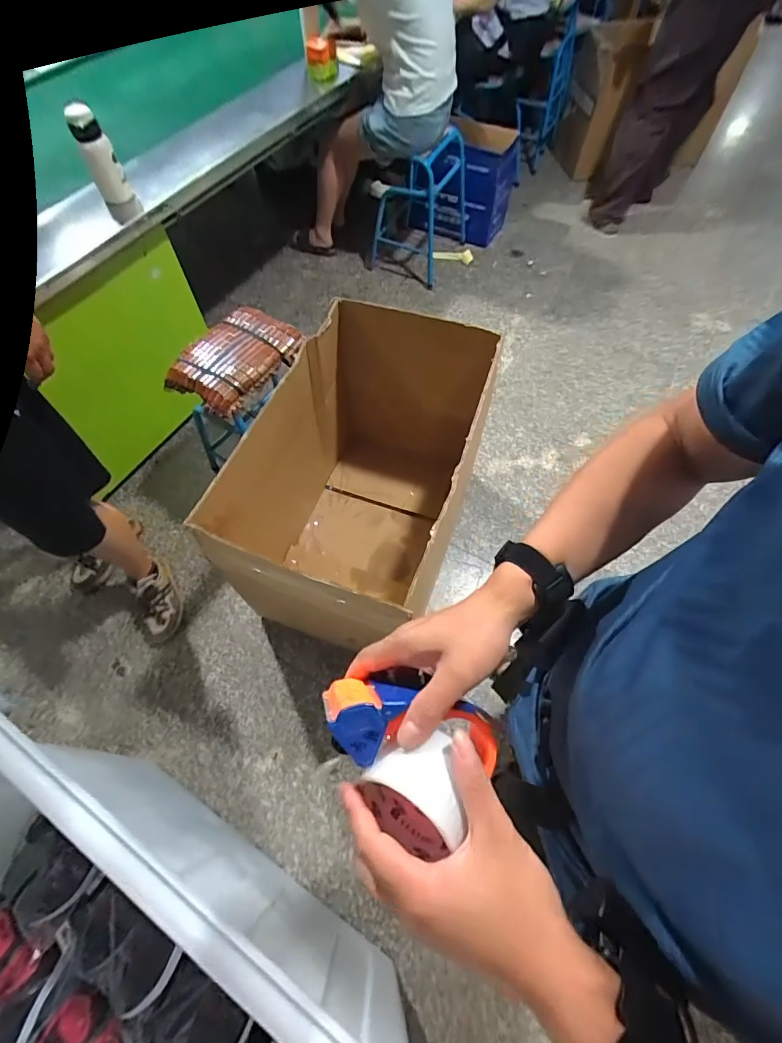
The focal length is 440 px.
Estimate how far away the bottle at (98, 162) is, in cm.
111.2
